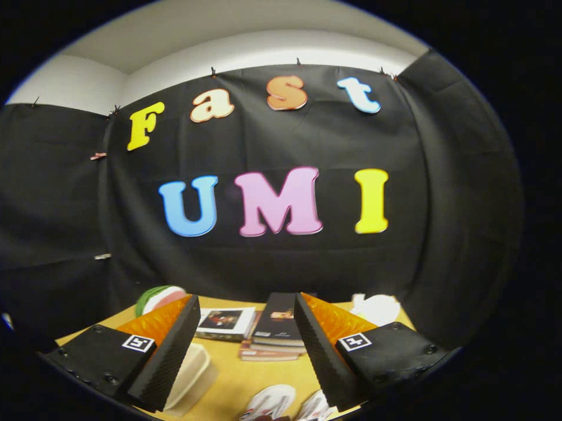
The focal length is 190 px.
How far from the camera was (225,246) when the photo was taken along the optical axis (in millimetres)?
827

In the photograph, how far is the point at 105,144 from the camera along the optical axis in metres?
0.89

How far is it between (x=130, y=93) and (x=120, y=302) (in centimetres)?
185.7

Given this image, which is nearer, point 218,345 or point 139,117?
point 218,345

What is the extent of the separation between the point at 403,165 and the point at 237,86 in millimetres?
943

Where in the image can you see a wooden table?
(233,379)

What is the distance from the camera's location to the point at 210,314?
21.77 inches

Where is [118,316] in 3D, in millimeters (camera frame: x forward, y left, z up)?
(494, 708, -553)

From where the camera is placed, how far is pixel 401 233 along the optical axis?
76.7 centimetres

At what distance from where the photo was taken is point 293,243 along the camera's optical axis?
2.638 feet

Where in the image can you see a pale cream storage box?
(190, 374)

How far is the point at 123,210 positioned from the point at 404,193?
4.960 feet

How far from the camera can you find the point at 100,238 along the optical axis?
0.80m

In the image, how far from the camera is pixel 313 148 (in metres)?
0.79

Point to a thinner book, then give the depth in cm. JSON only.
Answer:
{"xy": [226, 322], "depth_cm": 49.4}

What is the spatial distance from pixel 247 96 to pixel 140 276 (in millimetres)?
1314

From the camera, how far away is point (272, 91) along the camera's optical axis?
2.586 feet

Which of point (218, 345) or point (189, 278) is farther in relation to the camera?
point (189, 278)

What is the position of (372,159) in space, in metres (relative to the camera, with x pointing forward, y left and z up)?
(0.768, -0.416, 0.262)

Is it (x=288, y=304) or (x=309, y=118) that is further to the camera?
(x=309, y=118)
